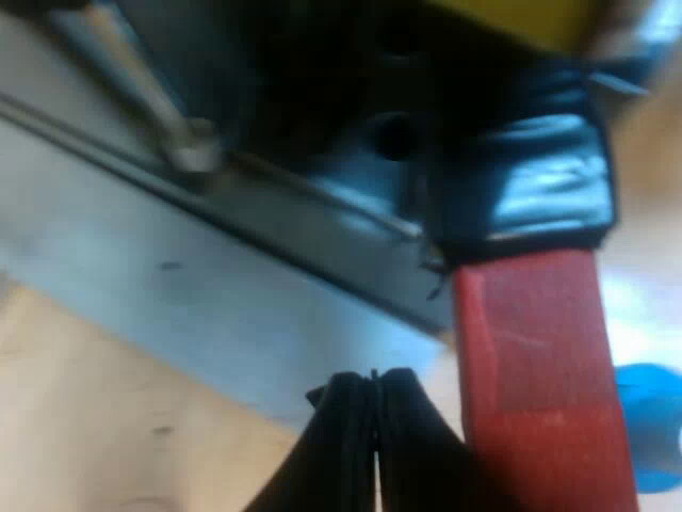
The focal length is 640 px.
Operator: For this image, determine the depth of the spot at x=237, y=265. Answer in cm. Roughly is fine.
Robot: 24 cm
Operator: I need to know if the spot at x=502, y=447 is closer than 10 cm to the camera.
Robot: Yep
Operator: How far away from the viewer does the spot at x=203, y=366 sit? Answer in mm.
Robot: 236 mm
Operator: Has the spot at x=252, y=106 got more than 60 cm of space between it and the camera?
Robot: Nope
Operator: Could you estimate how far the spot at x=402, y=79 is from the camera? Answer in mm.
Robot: 242 mm
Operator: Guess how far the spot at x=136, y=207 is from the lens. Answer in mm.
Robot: 247 mm
